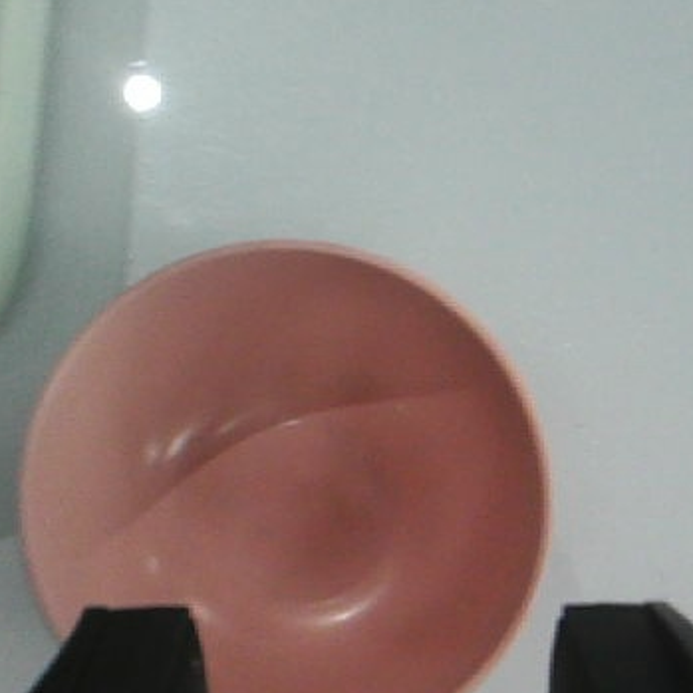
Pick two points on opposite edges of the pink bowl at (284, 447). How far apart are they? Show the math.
Physical span: about 13.0 cm
Opposite edges: (79, 336), (498, 651)
Span in the image = sqrt((498 - 79)^2 + (651 - 336)^2) = 524 px
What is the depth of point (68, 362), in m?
0.24
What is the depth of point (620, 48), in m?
0.33
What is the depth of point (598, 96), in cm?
32.2
